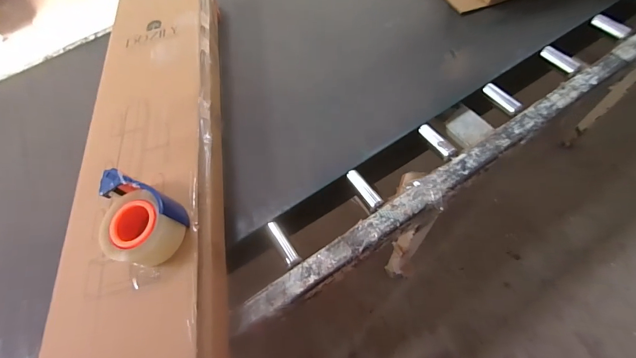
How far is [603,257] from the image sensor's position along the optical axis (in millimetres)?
1313

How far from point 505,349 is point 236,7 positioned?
1553 mm

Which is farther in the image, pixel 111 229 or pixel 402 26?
pixel 402 26

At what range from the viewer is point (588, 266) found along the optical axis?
1.321 metres

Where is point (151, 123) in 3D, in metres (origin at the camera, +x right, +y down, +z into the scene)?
(-0.334, -0.112, 0.630)

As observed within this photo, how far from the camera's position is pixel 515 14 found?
861mm

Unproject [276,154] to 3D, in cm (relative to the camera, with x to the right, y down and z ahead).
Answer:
(-8.9, -5.3, 67.4)

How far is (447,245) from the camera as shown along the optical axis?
1370 mm

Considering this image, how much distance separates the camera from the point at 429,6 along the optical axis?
90.0cm

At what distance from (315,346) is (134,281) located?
0.943 metres

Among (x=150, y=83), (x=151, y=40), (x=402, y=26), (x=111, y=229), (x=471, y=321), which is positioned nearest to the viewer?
(x=111, y=229)

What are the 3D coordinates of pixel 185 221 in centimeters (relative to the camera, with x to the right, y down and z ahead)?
(-21.8, 7.0, 51.8)

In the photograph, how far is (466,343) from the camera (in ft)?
4.028

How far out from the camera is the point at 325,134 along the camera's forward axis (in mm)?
697

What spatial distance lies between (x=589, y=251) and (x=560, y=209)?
1.015 ft

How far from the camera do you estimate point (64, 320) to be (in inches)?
18.92

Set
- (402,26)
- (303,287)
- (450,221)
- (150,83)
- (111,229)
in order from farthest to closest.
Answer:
(450,221) → (402,26) → (150,83) → (303,287) → (111,229)

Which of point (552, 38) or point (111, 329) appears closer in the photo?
point (111, 329)

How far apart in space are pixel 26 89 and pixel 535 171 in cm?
213.0

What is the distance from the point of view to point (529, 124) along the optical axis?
68.6 cm

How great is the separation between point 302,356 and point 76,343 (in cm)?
93.5

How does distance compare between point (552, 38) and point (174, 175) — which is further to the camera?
point (552, 38)

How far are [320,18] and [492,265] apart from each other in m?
1.208
